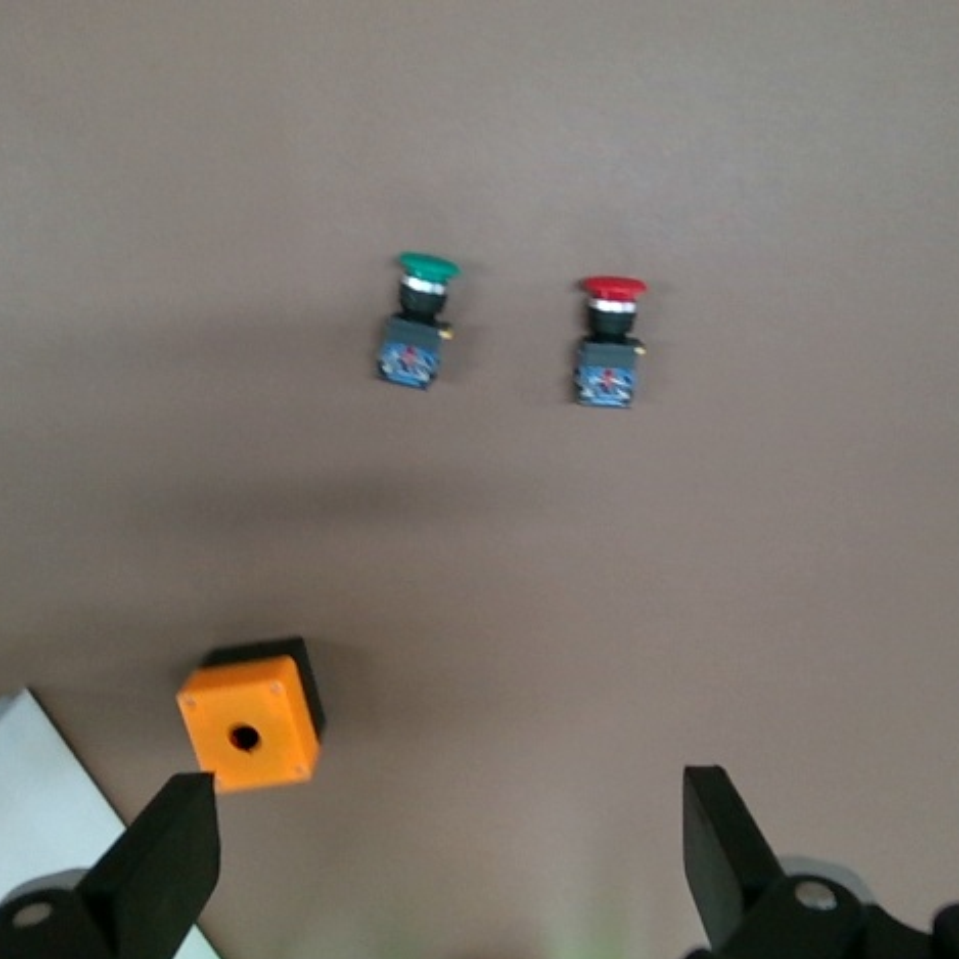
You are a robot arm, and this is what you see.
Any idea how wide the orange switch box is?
About 9.1 cm across.
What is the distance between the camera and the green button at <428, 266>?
Roughly 47.2 cm.
